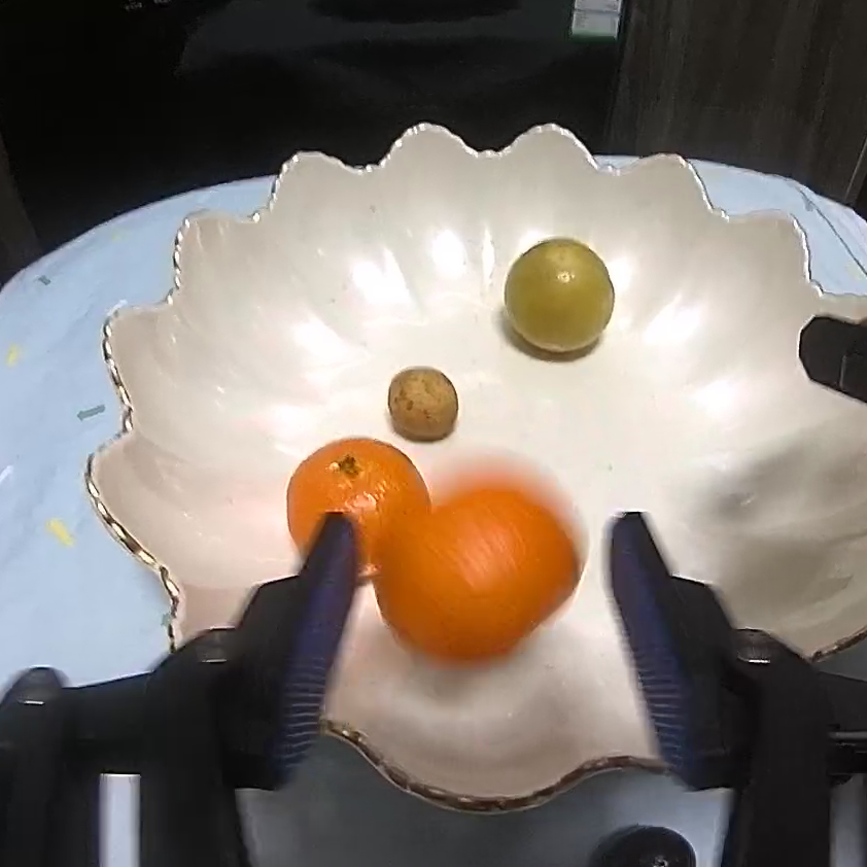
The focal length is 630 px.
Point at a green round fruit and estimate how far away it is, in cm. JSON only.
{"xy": [561, 295], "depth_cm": 25.2}
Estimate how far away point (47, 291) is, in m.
0.295
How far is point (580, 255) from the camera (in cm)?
25.5
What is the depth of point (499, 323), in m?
0.285
